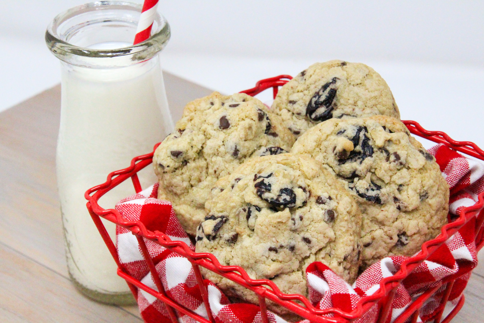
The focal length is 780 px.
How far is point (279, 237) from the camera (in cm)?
36.0
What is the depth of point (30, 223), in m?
0.546
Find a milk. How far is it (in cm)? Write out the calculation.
Position in the image: (101, 150)
Edge pixels: (81, 288), (124, 44)
Apparent size = √((124 - 81)² + (288 - 44)²) = 248 px
Actual size ≈ 13.9 cm
Distance = focal length · actual size / apparent size = 780 · 13.9 / 248 = 43.7 cm
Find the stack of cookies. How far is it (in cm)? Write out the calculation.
Position in the image: (301, 179)
Edge pixels: (160, 184), (441, 177)
Apparent size = √((441 - 160)² + (184 - 177)²) = 281 px
Actual size ≈ 13.8 cm
Distance = focal length · actual size / apparent size = 780 · 13.8 / 281 = 38.3 cm
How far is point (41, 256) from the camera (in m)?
0.520
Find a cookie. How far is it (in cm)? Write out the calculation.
Position in the image: (279, 224)
Edge pixels: (198, 229), (359, 219)
Apparent size = √((359 - 198)² + (229 - 219)²) = 161 px
Actual size ≈ 7.5 cm
Distance = focal length · actual size / apparent size = 780 · 7.5 / 161 = 36.3 cm
